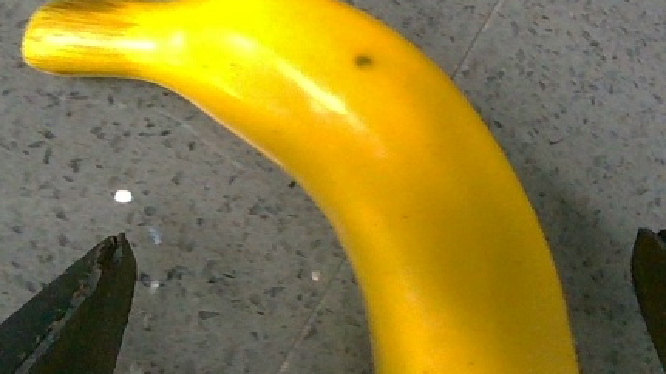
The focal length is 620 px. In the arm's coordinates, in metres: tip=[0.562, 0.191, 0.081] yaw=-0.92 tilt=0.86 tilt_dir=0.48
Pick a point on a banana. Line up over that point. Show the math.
Banana: pixel (436, 195)
Where the gripper would land: (343, 254)
Offset right in the image ≈ 0.016 m
Offset up in the image ≈ 0.011 m
Image right, in the arm's axes = (cos(yaw), sin(yaw)) = (cos(-0.92), sin(-0.92)) = (0.606, -0.796)
Image up, in the arm's axes = (-sin(yaw), cos(yaw)) = (0.796, 0.606)
Move = offset right · image right + offset up · image up = 0.016 · (0.606, -0.796) + 0.011 · (0.796, 0.606) = (0.018, -0.006) m
Target = tip + move = (0.562, 0.191) + (0.018, -0.006) = (0.580, 0.185) m
Distance to move = √(0.018² + (-0.006)²) = 0.019 m
Lined up to begin with (within 0.02 m)? 0.019 < 0.02, so yes
